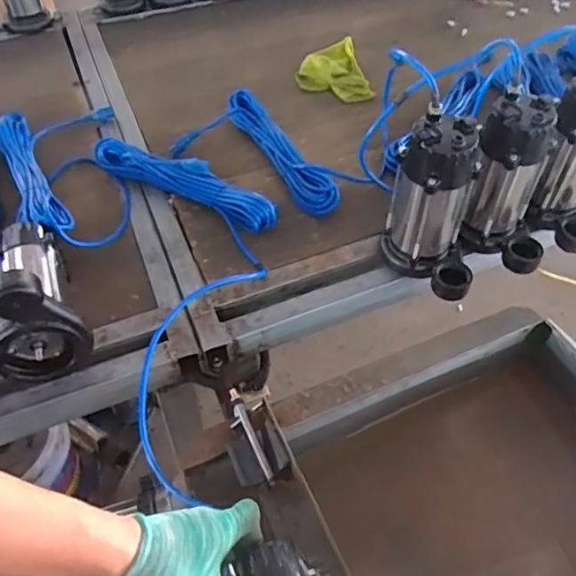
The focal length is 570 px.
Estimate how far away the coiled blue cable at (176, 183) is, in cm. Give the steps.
Edge pixels: (95, 143), (276, 219)
Actual size ≈ 34.0 cm
Size in the image = √((276 − 95)² + (219 − 143)²) = 196 px
Depth = focal length × actual size / size in the image = 570 × 34.0 / 196 = 98.9 cm
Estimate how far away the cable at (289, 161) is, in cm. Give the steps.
Edge pixels: (228, 100), (333, 211)
Actual size ≈ 28.6 cm
Size in the image = √((333 − 228)² + (211 − 100)²) = 153 px
Depth = focal length × actual size / size in the image = 570 × 28.6 / 153 = 106.5 cm
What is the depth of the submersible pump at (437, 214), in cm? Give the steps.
Edge pixels: (450, 115), (435, 295)
Actual size ≈ 25.8 cm
Size in the image = √((450 − 435)² + (295 − 115)²) = 181 px
Depth = focal length × actual size / size in the image = 570 × 25.8 / 181 = 81.2 cm
